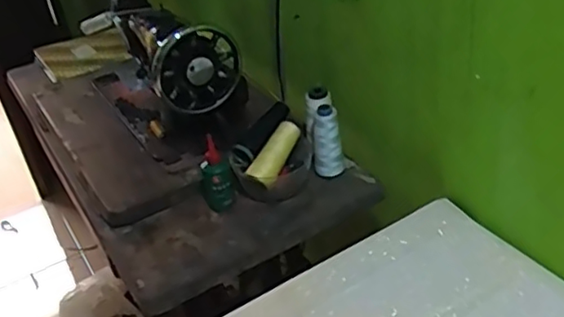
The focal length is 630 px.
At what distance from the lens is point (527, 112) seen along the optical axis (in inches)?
27.69

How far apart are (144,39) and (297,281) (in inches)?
19.76

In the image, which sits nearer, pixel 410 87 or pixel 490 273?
pixel 490 273

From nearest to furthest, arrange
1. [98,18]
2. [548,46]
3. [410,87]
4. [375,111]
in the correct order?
[548,46] → [410,87] → [375,111] → [98,18]

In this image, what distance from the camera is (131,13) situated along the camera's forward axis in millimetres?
1068

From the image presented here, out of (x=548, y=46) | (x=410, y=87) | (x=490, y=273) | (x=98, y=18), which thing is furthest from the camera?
(x=98, y=18)

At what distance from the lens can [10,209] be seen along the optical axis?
2355 millimetres

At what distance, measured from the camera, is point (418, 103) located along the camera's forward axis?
0.902m

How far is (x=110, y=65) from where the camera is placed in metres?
1.303

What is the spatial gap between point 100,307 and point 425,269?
1.150 metres

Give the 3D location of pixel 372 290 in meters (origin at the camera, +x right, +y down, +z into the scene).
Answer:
(0.109, 0.159, 0.756)

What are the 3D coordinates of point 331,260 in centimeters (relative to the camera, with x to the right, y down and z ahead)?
(6.3, 13.0, 80.1)

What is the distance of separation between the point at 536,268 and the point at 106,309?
1.230 metres

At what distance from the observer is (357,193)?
37.56 inches

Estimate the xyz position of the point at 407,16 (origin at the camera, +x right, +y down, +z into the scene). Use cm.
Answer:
(16.9, -19.1, 84.2)

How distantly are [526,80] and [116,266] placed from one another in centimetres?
59.2

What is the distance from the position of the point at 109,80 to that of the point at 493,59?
31.88 inches

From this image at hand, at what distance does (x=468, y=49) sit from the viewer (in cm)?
74.8

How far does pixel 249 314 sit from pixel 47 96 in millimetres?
745

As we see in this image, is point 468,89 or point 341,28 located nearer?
point 468,89

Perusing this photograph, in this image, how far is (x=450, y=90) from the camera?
0.806 meters

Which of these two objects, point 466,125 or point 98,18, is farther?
point 98,18

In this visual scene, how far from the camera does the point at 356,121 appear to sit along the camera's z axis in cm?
103.2
